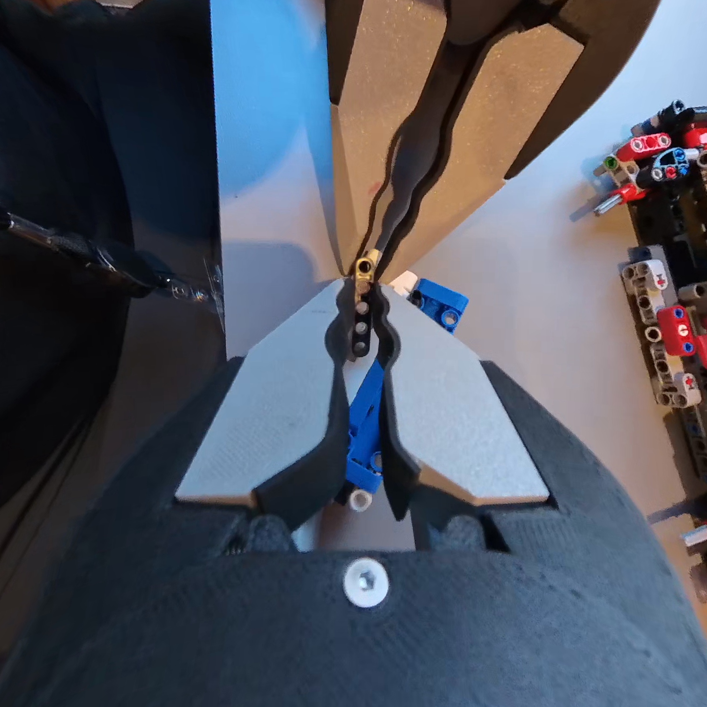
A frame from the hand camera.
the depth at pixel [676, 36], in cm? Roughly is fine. approx. 20cm
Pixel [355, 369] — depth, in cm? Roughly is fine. approx. 16cm
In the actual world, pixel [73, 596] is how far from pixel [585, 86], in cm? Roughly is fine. approx. 16cm
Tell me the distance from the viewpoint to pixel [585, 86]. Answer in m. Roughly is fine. approx. 0.10m
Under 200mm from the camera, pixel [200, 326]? nope
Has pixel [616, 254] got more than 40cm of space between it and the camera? nope
